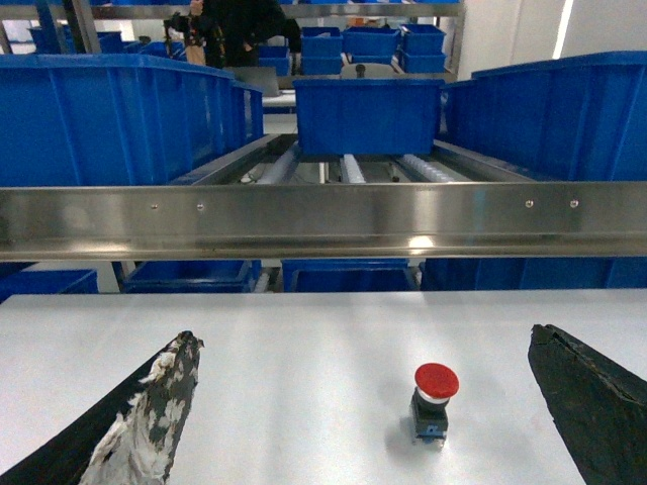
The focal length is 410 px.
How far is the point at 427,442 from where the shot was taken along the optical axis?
37.8 cm

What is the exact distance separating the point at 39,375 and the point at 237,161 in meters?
0.467

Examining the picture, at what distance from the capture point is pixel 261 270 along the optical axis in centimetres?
164.9

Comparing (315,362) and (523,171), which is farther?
(523,171)

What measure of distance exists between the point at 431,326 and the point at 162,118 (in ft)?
1.447

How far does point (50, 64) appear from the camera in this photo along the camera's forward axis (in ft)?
1.455

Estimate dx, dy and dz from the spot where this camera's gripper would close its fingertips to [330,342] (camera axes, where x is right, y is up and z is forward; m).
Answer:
(-0.009, -0.092, 0.406)

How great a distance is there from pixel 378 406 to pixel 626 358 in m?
0.309

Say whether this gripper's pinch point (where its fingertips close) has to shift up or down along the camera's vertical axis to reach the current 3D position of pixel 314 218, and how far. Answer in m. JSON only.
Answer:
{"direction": "up", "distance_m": 0.061}

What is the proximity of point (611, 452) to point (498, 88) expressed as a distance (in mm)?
837

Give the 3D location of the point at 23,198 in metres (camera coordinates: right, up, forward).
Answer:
(-0.362, 0.061, 0.480)

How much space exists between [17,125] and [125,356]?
0.295m

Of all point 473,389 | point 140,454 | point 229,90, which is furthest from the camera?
point 229,90

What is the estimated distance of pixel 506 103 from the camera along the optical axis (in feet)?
2.474

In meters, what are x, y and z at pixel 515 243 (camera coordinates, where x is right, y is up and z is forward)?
(0.237, 0.009, 0.521)

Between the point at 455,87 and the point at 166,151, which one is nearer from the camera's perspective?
the point at 166,151

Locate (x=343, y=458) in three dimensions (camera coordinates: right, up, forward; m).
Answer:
(0.012, -0.190, 0.367)

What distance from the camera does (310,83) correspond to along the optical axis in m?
0.912

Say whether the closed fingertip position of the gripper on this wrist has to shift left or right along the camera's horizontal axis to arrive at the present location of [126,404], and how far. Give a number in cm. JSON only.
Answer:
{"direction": "left", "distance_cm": 4.5}

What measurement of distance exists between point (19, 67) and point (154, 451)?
1.739 feet

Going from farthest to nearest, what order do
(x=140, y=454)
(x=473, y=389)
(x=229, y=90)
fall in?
1. (x=229, y=90)
2. (x=473, y=389)
3. (x=140, y=454)

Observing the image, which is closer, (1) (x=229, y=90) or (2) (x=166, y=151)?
(2) (x=166, y=151)

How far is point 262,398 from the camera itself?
0.429m

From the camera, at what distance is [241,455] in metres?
0.370

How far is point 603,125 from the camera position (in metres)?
0.497

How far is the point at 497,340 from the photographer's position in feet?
1.658

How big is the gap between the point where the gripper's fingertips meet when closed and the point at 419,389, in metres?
0.286
